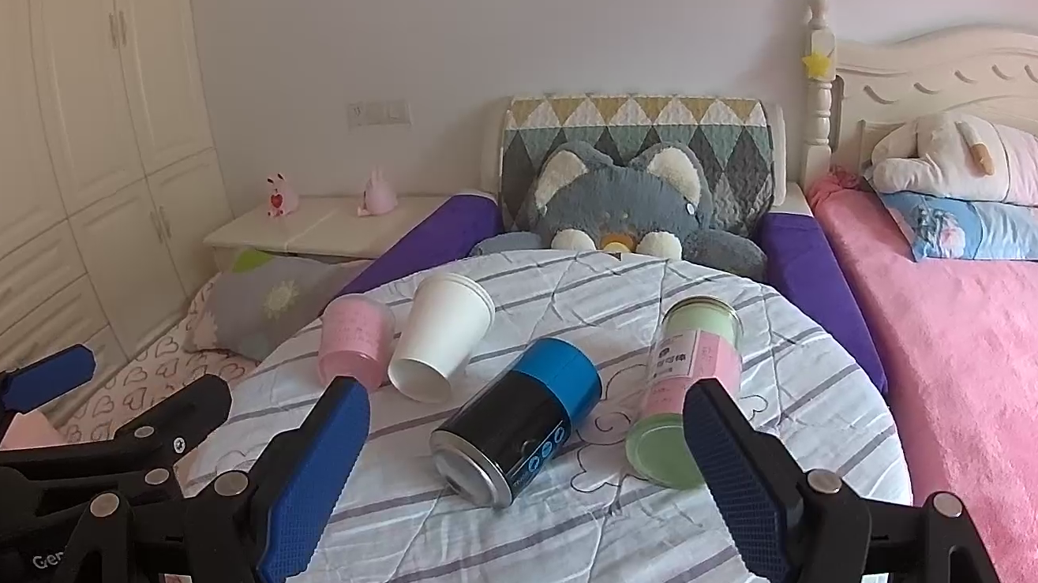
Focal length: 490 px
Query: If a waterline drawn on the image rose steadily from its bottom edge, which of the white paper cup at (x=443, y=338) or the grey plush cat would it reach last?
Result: the grey plush cat
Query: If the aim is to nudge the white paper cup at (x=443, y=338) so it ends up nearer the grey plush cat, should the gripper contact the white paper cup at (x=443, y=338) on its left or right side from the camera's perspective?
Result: left
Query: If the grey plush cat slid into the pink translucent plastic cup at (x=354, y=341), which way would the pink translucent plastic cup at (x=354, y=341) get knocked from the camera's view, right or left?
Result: left
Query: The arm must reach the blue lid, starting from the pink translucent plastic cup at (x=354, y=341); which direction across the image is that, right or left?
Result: right
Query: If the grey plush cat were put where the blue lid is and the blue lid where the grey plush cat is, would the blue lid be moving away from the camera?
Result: yes
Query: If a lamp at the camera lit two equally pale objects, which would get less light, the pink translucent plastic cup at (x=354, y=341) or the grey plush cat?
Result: the grey plush cat
